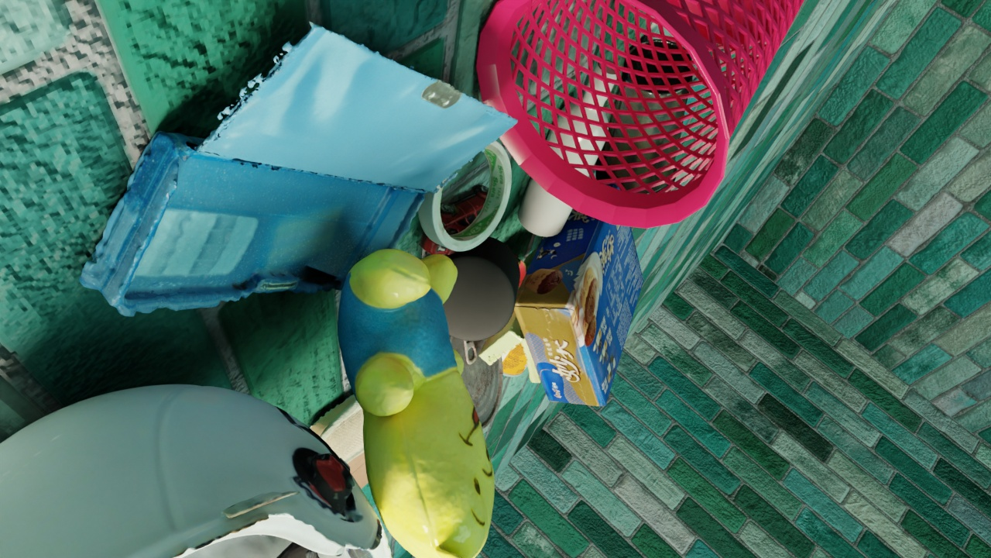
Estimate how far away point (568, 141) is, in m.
0.66
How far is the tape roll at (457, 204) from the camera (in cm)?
56.2
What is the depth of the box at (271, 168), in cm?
41.1
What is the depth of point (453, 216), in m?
0.61
